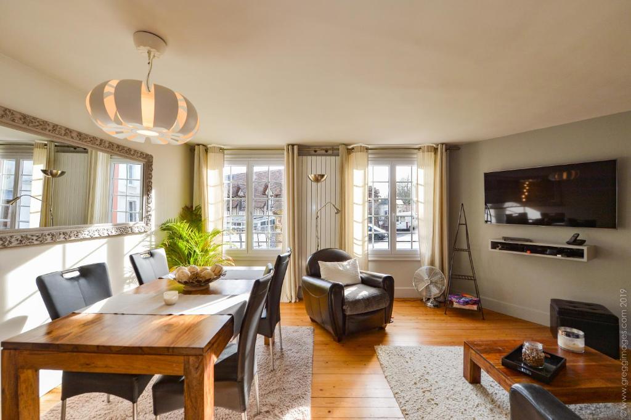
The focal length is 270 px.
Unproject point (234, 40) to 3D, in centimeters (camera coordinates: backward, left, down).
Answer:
(-168, 51, -106)

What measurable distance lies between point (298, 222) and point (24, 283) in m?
3.05

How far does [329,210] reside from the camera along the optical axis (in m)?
4.38

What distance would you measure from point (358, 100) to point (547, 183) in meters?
2.64

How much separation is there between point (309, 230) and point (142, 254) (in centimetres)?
239

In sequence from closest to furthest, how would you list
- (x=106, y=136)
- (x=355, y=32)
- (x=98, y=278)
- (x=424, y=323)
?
(x=355, y=32) < (x=98, y=278) < (x=106, y=136) < (x=424, y=323)

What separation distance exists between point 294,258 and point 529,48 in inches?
139

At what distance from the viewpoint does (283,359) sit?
255 centimetres

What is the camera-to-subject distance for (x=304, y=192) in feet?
14.4

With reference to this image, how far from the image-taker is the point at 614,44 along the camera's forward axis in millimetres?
1711

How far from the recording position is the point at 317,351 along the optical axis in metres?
2.72

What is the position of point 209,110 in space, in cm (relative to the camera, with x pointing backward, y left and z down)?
(-288, 114, -106)

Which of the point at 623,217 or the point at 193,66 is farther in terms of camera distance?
the point at 623,217

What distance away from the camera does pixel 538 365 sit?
1774mm

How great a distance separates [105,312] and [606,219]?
15.1 feet

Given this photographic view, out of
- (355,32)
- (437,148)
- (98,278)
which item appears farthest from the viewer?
(437,148)

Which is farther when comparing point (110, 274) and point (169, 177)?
point (169, 177)

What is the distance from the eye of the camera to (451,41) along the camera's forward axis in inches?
66.4

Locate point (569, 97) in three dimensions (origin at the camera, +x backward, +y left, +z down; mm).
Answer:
(-2488, -2341, -1041)

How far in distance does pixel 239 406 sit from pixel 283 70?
2.20 meters

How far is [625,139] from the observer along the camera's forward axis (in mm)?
2834

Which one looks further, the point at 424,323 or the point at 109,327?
the point at 424,323

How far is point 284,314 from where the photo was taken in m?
3.71
